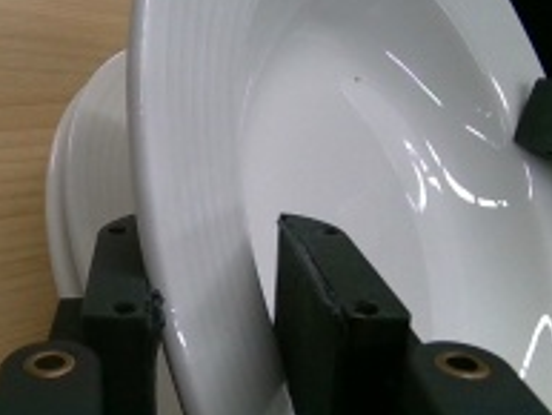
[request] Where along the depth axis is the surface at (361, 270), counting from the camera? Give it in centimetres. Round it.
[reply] 9 centimetres.
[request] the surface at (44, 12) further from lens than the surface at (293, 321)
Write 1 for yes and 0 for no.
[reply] 1
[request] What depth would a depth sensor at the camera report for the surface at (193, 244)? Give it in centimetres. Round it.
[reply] 9 centimetres.
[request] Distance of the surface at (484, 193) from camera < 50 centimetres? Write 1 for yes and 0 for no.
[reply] 1
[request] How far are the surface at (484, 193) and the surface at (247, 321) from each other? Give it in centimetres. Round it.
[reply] 16 centimetres.
